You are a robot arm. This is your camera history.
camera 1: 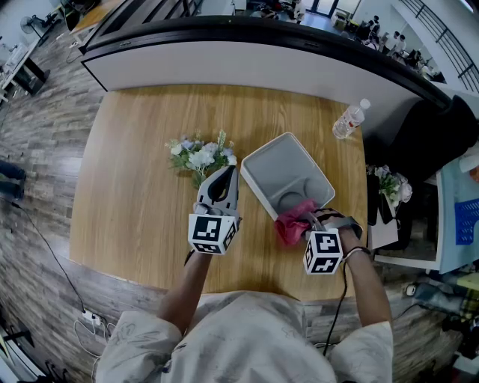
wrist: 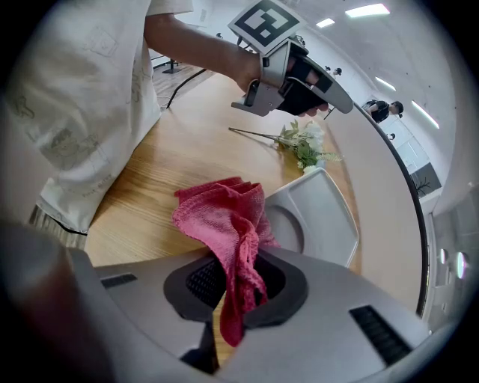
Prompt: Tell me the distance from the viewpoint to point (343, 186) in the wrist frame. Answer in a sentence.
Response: From where the picture was taken, point (343, 186) in the wrist frame is about 388 millimeters away.

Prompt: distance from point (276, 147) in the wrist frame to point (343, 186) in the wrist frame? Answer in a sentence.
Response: The vector from point (276, 147) in the wrist frame to point (343, 186) in the wrist frame has a length of 358 millimeters.

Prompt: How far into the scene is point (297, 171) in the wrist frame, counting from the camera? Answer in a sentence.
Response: From the lens, point (297, 171) in the wrist frame is about 325 millimeters away.

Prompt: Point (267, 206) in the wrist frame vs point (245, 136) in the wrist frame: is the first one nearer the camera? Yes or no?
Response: Yes

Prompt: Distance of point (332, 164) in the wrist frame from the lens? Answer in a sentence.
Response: The depth of point (332, 164) in the wrist frame is 423 millimeters.

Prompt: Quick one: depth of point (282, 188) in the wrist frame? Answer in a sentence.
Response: The range from the camera to point (282, 188) in the wrist frame is 170 millimeters.

